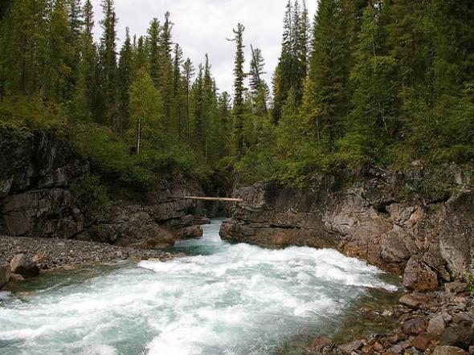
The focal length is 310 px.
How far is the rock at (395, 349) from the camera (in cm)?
726.6
